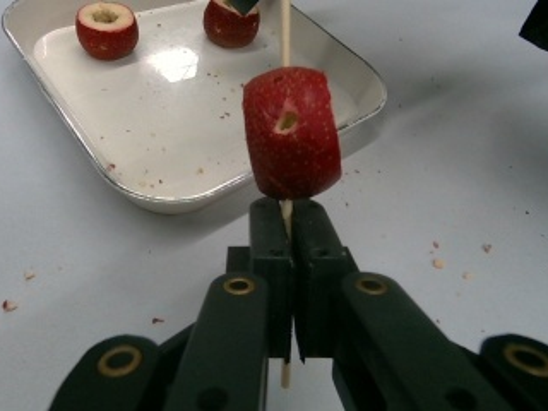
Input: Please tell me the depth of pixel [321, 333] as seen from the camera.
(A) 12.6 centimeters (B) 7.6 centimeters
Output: (B) 7.6 centimeters
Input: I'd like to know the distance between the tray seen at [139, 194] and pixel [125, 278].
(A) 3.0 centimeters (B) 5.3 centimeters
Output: (A) 3.0 centimeters
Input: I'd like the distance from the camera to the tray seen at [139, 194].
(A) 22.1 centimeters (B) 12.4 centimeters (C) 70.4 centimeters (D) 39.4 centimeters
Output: (B) 12.4 centimeters
